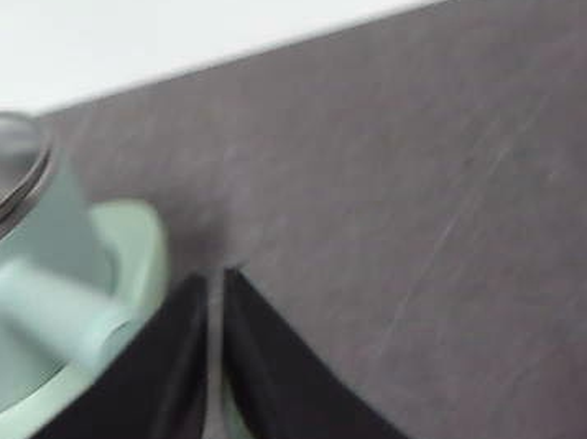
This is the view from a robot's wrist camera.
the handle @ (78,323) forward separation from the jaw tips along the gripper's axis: 13.2cm
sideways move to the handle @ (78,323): 5.1cm left
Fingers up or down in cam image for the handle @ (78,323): down
